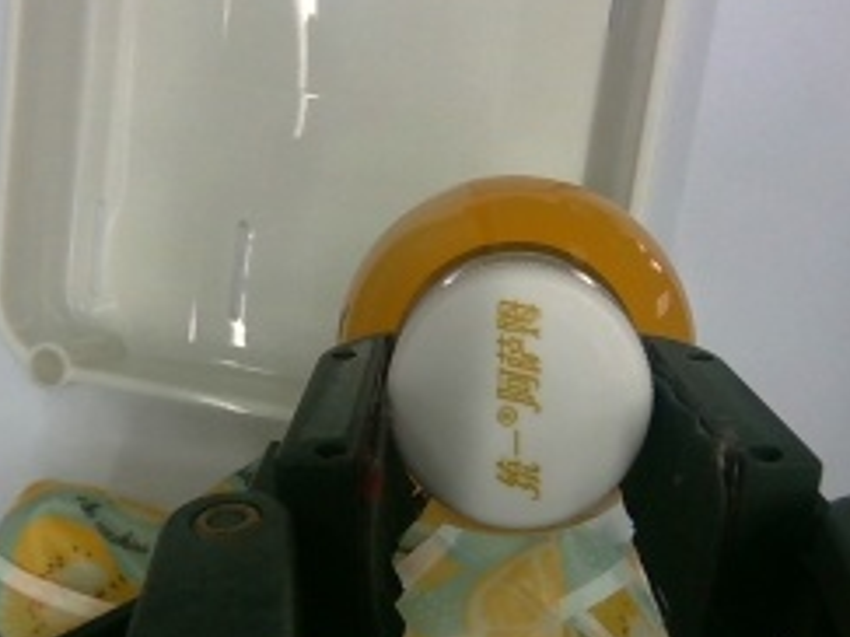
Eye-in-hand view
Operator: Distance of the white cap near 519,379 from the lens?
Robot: 9.0 cm
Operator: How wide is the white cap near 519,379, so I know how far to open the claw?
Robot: 3.1 cm
